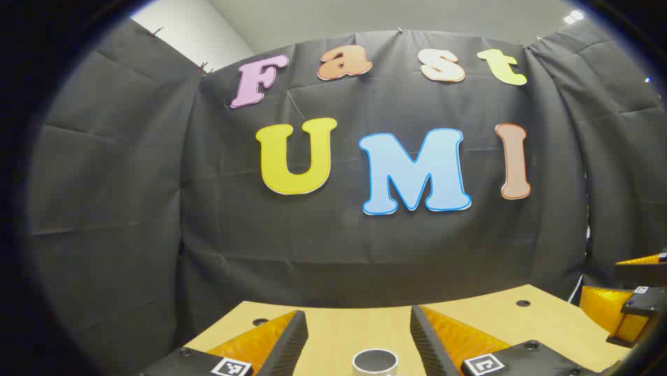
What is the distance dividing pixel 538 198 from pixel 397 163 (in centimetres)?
43.1

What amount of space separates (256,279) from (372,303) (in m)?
0.314

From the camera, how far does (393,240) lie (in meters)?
0.486

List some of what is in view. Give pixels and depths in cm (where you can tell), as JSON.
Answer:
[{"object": "desktop", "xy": [344, 330], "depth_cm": 33.4}, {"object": "cup", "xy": [375, 371]}]

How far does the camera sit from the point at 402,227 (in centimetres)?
48.6

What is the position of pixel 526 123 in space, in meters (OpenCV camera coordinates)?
(0.550, -0.240, 0.446)

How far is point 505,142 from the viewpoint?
44.4 cm

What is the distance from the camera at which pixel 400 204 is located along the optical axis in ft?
1.601

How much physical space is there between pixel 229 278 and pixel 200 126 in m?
0.545

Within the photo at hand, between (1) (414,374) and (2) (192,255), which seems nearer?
(1) (414,374)

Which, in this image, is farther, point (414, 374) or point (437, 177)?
point (437, 177)

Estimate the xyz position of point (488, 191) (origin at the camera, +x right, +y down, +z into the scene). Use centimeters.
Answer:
(37.5, 0.1, 44.8)

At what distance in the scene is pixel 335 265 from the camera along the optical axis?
500mm

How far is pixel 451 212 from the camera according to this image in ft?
1.532

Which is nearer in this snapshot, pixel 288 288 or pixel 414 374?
pixel 414 374

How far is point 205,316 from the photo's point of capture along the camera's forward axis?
54.6 centimetres

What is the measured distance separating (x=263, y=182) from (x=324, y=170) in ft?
0.530

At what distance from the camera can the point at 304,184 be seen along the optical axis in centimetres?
53.4
